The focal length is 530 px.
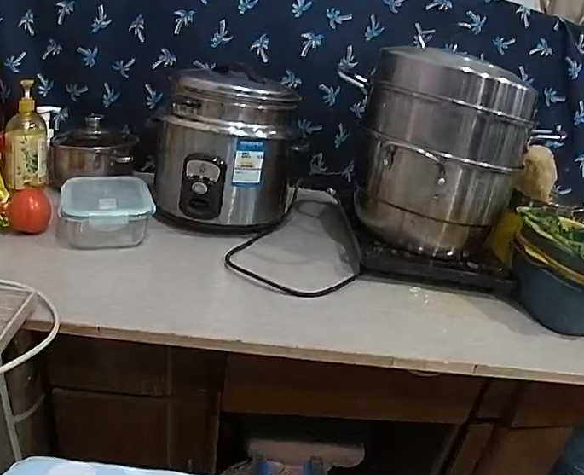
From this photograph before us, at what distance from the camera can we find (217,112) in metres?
0.827

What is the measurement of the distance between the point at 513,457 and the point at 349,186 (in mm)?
693

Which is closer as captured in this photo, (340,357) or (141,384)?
(340,357)

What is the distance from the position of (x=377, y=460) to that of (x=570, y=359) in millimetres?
600

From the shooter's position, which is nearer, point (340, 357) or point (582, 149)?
point (340, 357)

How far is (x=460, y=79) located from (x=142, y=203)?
1.703ft

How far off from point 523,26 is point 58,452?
50.95 inches

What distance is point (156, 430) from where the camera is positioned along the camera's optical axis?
79.8 centimetres

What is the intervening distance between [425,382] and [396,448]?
0.373 metres

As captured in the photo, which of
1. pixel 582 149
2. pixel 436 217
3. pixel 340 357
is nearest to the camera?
pixel 340 357

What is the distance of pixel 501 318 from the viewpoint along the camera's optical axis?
78.3cm

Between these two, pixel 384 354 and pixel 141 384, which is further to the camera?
pixel 141 384

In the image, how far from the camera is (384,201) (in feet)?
2.760

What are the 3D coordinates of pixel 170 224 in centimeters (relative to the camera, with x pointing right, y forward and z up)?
(-21.3, 90.6, 2.6)

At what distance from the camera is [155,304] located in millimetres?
650

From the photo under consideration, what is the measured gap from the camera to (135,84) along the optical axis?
1.081 meters

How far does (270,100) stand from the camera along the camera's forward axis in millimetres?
854

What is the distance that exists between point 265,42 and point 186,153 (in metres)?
0.361

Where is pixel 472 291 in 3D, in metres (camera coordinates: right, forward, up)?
(0.309, 0.858, -0.084)

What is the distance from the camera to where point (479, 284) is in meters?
0.849

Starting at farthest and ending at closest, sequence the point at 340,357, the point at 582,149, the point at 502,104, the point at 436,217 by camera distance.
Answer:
the point at 582,149, the point at 436,217, the point at 502,104, the point at 340,357

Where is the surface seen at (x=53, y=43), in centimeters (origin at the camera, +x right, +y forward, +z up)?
(-51.5, 102.3, 44.9)

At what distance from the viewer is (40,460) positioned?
1.398ft
